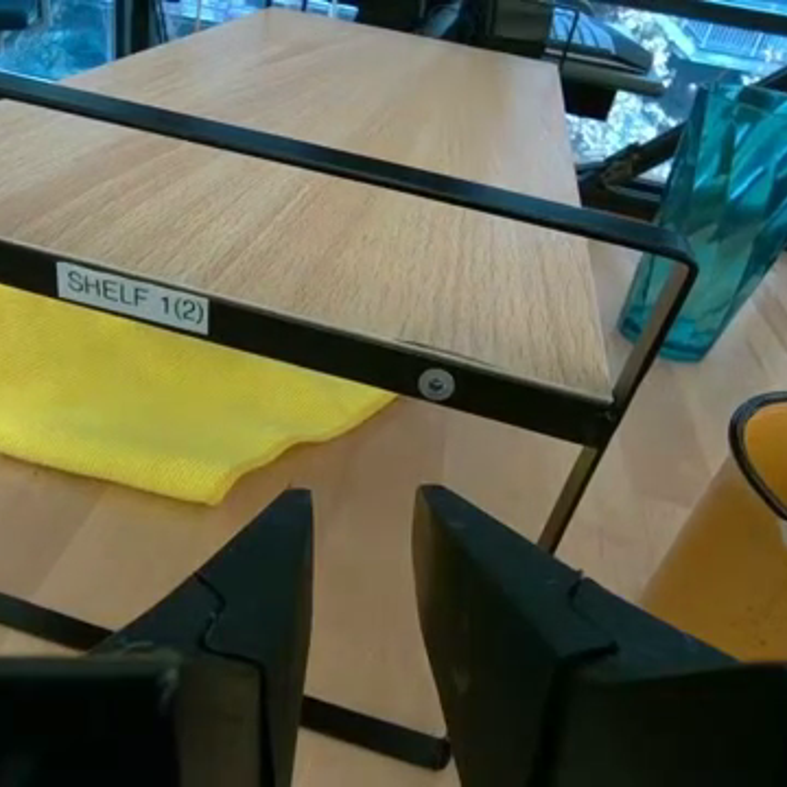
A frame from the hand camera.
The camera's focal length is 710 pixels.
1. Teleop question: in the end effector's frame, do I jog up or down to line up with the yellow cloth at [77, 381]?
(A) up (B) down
(B) down
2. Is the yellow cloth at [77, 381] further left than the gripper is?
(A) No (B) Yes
(B) Yes
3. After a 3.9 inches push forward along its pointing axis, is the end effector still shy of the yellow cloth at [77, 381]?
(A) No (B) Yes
(B) Yes
